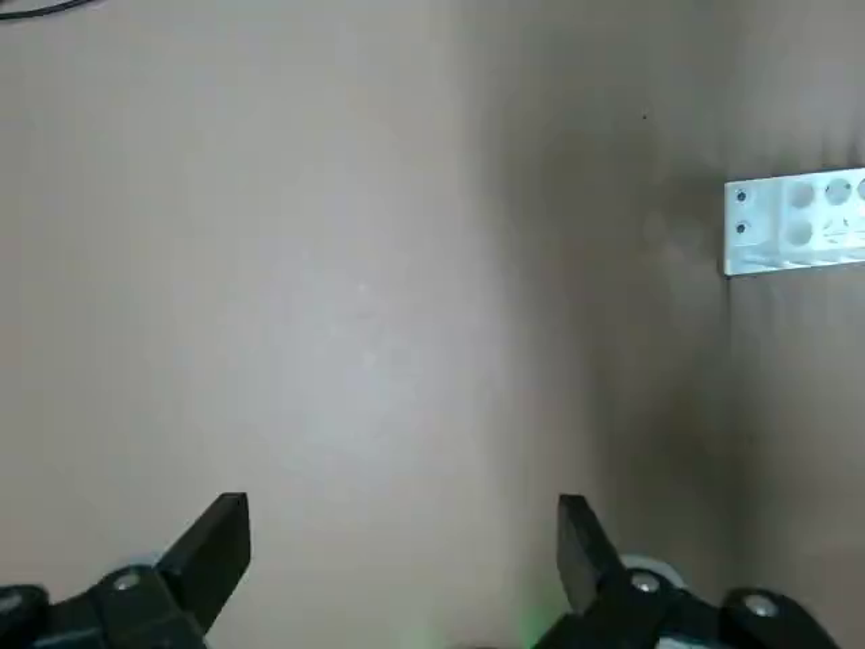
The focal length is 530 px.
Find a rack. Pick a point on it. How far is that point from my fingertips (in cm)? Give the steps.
Where the fingertips would meet: at (407, 501), depth ≈ 15.6 cm
Rack: at (798, 223), depth ≈ 54.4 cm
Ahead = object depth - fingertip depth = 54.4 - 15.6 = 38.8 cm
Right of the fingertips ≈ 38.8 cm
Down from the fingertips ≈ -16.4 cm
Straight-line distance = √(ahead² + right² + down²) = √(38.8² + 38.8² + (-16.4)²) = 57.3 cm
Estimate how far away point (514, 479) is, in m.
0.633
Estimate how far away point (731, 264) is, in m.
0.566
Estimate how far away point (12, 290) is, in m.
0.576
